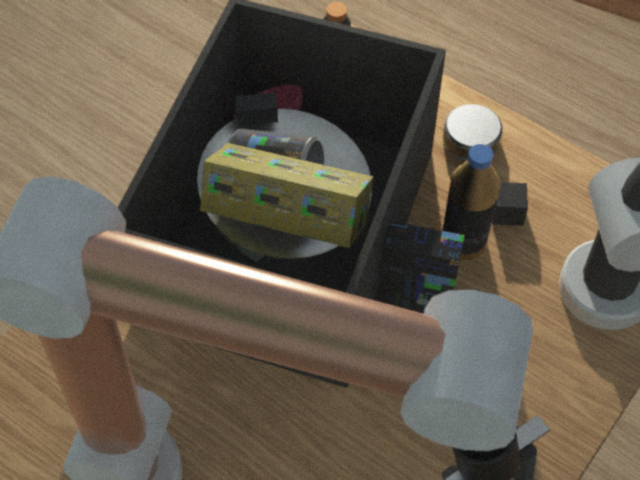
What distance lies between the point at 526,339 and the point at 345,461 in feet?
1.64

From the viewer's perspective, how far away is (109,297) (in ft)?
2.92

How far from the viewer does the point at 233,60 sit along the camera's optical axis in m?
1.54

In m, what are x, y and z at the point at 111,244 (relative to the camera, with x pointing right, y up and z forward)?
(-0.170, -0.004, 0.896)

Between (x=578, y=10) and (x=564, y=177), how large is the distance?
1.62 meters

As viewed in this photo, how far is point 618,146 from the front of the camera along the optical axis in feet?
9.19

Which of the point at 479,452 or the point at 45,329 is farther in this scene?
the point at 479,452

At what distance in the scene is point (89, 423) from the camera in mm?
1127

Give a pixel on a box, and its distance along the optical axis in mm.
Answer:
[286,194], 1285 mm

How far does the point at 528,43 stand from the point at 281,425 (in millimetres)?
1893

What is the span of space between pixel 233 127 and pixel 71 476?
1.649 feet

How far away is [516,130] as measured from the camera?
1.63 m

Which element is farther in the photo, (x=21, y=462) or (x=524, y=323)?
(x=21, y=462)

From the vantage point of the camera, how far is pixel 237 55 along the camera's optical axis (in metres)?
1.55

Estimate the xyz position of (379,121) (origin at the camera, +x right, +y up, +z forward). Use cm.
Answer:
(8.5, 17.0, 157.6)

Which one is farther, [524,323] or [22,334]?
[22,334]

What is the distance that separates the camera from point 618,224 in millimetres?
1290

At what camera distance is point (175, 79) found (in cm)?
292.6
